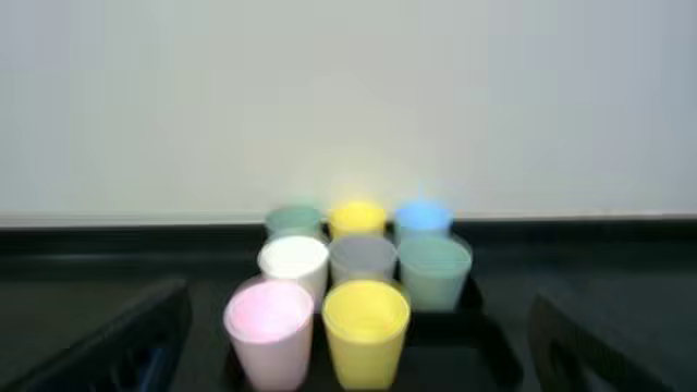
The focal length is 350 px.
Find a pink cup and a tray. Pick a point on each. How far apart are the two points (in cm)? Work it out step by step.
Pink cup: pixel (267, 317), depth ≈ 33.4 cm
Tray: pixel (459, 358), depth ≈ 35.6 cm
Offset in the image plane ≈ 19.6 cm
Depth offset = 35.6 − 33.4 = 2.2 cm
Straight-line distance = √(offset in the image plane² + depth offset²) = √(19.6² + 2.2²) = 19.7 cm
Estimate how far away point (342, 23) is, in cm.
43.1
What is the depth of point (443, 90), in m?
0.461
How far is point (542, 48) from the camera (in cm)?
44.5
